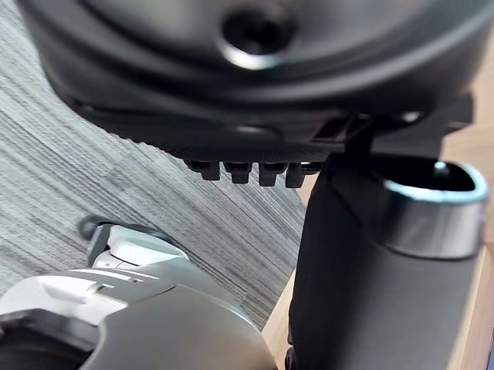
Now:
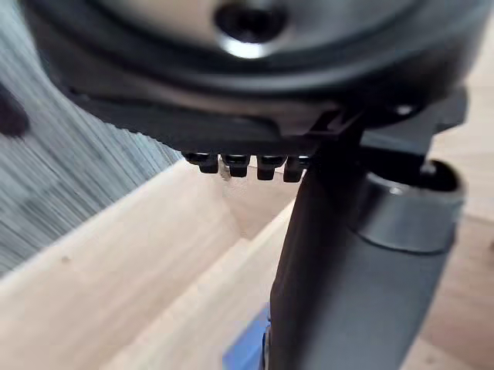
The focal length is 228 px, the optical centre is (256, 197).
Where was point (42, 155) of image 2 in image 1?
[233, 280]
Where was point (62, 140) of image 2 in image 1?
[241, 265]
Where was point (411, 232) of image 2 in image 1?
moved
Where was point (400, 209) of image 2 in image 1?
moved
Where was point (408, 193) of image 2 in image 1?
moved
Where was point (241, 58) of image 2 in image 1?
moved
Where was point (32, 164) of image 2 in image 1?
[228, 289]
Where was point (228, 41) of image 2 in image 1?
moved
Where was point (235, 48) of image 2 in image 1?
moved
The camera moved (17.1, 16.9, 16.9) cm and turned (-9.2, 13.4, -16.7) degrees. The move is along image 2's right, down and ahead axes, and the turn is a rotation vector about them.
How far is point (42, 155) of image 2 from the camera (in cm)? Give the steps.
Match in image 1: (233, 280)
Lens distortion: small
With the camera's turn undone = (233, 280) rotated by (9.2, -13.4, 16.7) degrees = (161, 227)
Disparity in x = 161 - 42 = 119 px
Pixels from centre = 161 - 256 = -95 px
Depth = (focal length * move right - pixels from centre * move ahead) / disparity = (228 * 17.1 - (-95) * 16.9) / 119 = (3898.8 - (-1605.5)) / 119 = 5504.3 / 119 = 46.3 cm
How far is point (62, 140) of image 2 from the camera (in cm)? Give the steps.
Match in image 1: (241, 265)
Lens distortion: small
With the camera's turn undone = (241, 265) rotated by (9.2, -13.4, 16.7) degrees = (173, 214)
Disparity in x = 173 - 62 = 111 px
Pixels from centre = 173 - 256 = -83 px
Depth = (focal length * move right - pixels from centre * move ahead) / disparity = (228 * 17.1 - (-83) * 16.9) / 111 = (3898.8 - (-1402.7)) / 111 = 5301.5 / 111 = 47.8 cm
